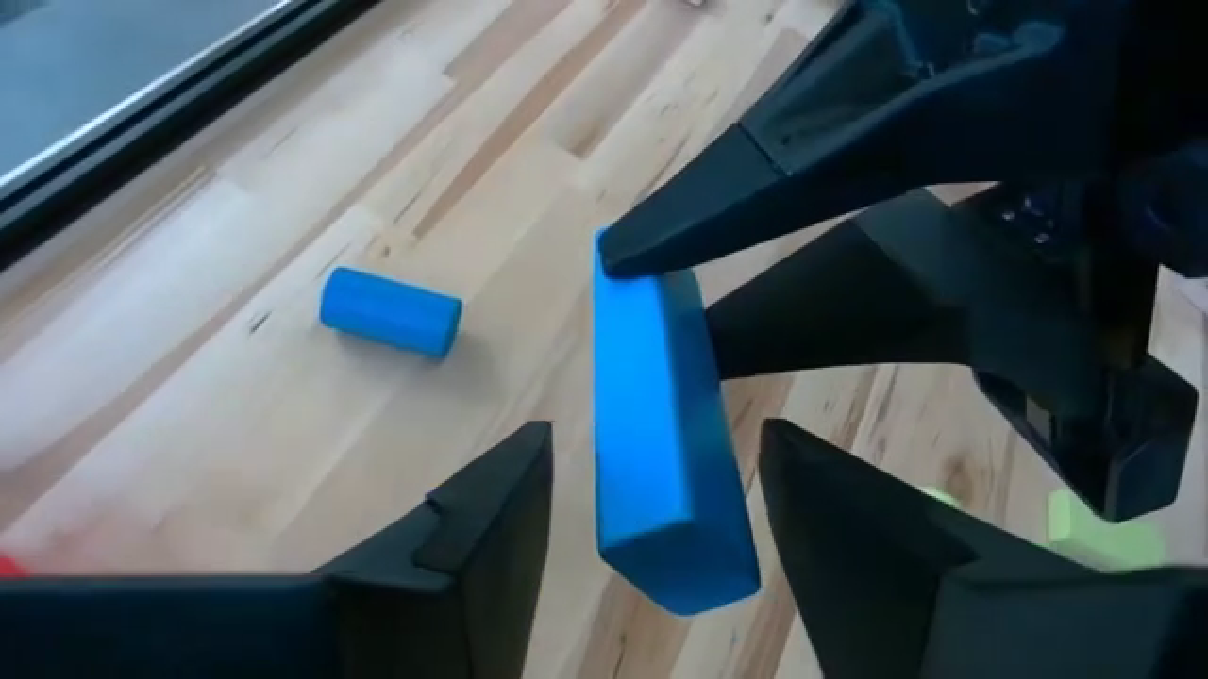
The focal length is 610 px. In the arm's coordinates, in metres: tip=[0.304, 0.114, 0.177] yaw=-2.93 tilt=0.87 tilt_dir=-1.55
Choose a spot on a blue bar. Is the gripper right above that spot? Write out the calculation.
Blue bar: pixel (657, 438)
Going straight down, the gripper lands at: (664, 451)
Gap right in the picture ≈ -0.009 m
Gap up in the picture ≈ -0.006 m (as if seen from straight overhead; perspective puts the point's pixel above the landing spot)
Picture right, in the arm's axes = (cos(yaw), sin(yaw)) = (cos(-2.93), sin(-2.93)) = (-0.978, -0.210)
Picture up, in the arm's axes = (-sin(yaw), cos(yaw)) = (0.210, -0.978)
Move = gap right * picture right + gap up * picture up = -0.009 * (-0.978, -0.210) + (-0.006) * (0.210, -0.978) = (0.008, 0.008) m
Goal = tip + move = (0.304, 0.114) + (0.008, 0.008) = (0.312, 0.122) m
Length of the move = sqrt(0.008^2 + 0.008^2) = 0.011 m
Lined up (within 0.02 m)? 0.011 < 0.02, so yes
